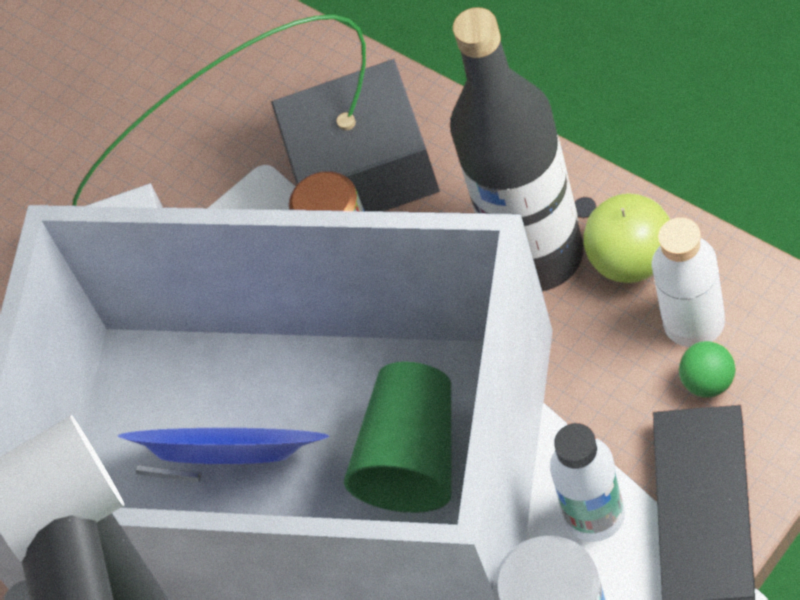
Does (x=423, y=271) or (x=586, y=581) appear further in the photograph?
(x=423, y=271)

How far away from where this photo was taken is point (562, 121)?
3002 mm

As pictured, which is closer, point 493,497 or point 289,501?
point 493,497

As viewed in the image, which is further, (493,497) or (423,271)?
(423,271)

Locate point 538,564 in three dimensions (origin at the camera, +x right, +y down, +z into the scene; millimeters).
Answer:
(95, 182, 1624)

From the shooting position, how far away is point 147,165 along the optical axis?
200.2 cm

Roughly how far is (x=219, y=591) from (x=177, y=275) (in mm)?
259

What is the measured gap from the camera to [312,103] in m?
1.917

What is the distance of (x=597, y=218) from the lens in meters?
1.819

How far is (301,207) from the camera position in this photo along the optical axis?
1785 mm

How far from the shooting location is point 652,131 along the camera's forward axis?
9.738 feet

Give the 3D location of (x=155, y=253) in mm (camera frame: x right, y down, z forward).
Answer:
(-187, -36, 1800)

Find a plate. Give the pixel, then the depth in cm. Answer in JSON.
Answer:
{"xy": [223, 450], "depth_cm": 170.8}

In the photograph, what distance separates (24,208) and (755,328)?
2.072 ft

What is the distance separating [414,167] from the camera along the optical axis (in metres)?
1.891

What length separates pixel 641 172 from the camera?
115.75 inches

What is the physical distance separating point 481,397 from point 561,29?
4.967 feet

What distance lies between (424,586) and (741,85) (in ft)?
4.812
